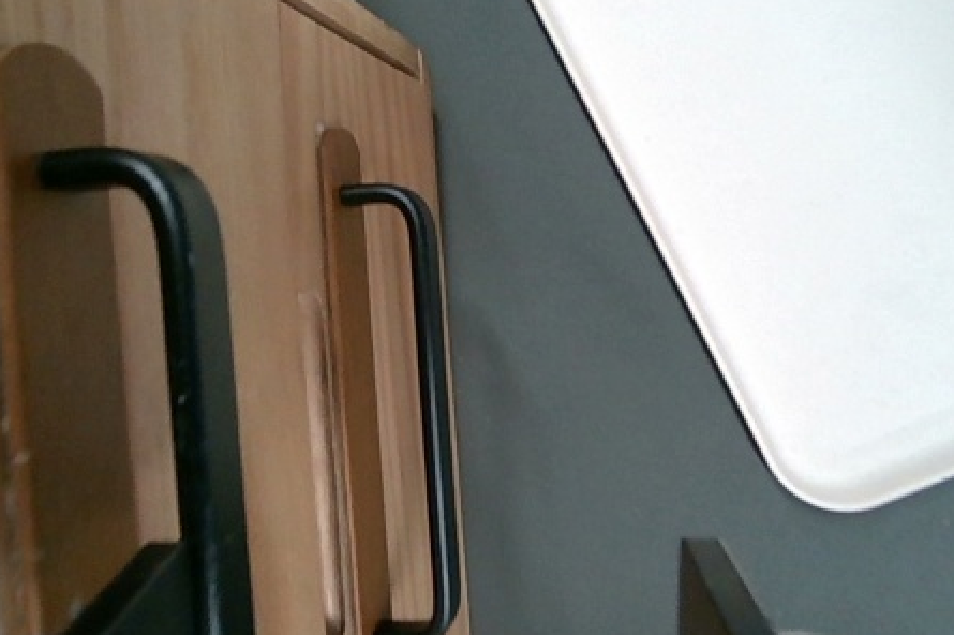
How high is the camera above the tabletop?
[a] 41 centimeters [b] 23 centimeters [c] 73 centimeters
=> [a]
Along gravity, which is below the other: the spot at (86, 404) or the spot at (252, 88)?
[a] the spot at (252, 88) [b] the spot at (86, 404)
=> [a]
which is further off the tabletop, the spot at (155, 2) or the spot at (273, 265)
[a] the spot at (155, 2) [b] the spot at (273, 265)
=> [a]
